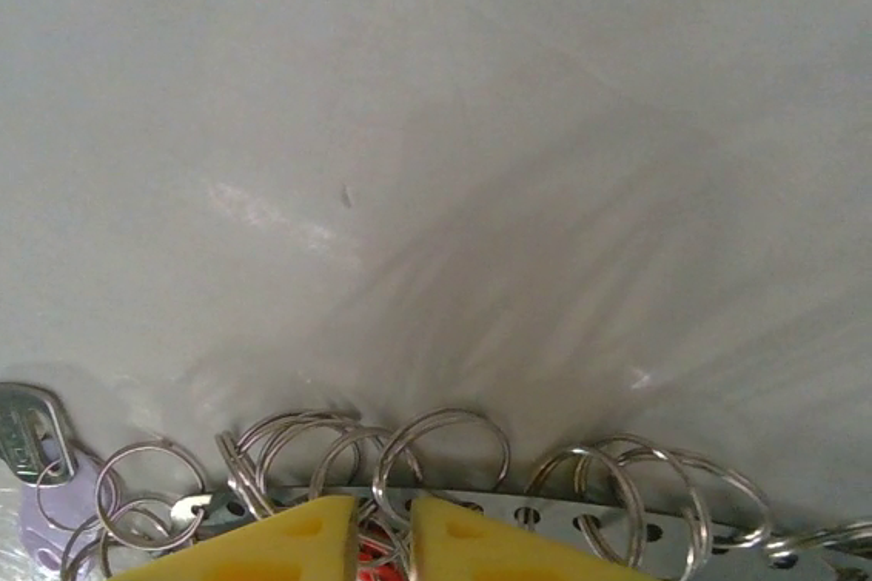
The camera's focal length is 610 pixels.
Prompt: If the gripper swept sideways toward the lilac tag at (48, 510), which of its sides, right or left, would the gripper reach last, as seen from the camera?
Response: Left

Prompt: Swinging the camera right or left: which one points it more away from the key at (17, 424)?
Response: Right

